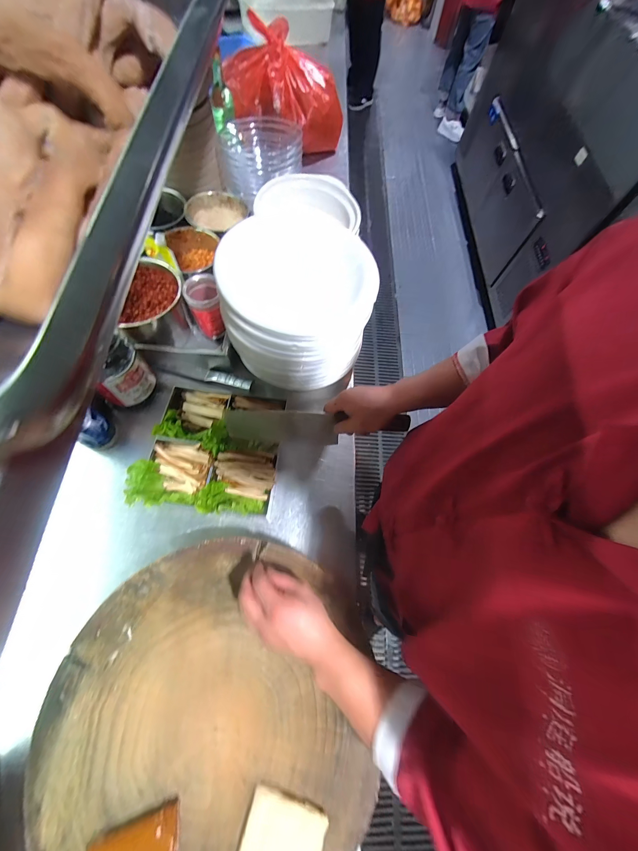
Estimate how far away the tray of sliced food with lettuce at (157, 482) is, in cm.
60.1
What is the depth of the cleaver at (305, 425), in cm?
55.4
